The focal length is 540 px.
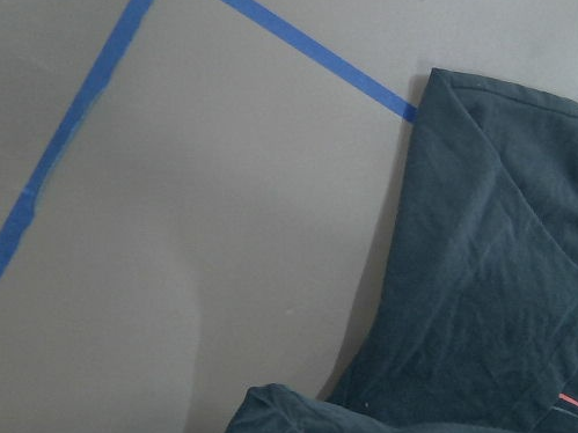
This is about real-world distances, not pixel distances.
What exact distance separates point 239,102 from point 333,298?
4.74 inches

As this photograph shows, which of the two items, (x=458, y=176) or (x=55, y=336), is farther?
(x=458, y=176)

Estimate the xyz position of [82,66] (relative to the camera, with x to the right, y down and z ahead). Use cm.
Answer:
(-9.9, -7.2, 26.6)

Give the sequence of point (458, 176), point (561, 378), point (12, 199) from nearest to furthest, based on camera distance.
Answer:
1. point (12, 199)
2. point (458, 176)
3. point (561, 378)

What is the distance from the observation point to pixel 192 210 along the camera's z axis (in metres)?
0.28

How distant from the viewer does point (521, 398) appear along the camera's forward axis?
13.61 inches

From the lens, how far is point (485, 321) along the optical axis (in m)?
0.34

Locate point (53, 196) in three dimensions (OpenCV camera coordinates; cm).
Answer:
(-11.1, -1.0, 26.1)

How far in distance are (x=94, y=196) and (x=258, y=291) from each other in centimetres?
9.6

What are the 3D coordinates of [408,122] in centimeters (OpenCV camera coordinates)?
(7.2, -5.7, 32.3)

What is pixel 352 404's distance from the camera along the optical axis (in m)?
0.31

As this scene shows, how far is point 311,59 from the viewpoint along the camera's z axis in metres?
0.30

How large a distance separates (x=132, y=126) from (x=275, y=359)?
0.471ft

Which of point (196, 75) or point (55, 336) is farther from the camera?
point (196, 75)

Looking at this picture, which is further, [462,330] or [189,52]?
[462,330]

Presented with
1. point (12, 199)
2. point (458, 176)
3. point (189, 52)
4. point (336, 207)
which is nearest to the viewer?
point (12, 199)

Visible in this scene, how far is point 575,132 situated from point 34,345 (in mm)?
349

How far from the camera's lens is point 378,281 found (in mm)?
316

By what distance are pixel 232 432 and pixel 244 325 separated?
6.3cm

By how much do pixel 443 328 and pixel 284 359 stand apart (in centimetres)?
10.3

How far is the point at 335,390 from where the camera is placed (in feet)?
1.00

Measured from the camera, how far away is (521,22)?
0.35m

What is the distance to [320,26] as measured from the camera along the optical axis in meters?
0.30
